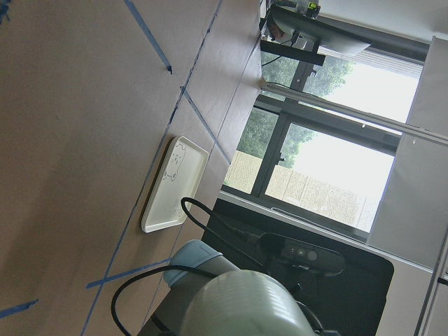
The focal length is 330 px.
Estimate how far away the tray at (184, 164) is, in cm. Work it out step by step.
Real span ~ 22.3 cm
Edges: (159, 229), (192, 142)
Apparent span = sqrt((192 - 159)**2 + (229 - 142)**2) = 93 px
Depth = focal length * real span / apparent span = 330 * 22.3 / 93 = 79.1 cm
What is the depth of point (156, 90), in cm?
54.3
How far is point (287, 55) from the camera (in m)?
1.231
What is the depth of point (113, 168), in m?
0.499
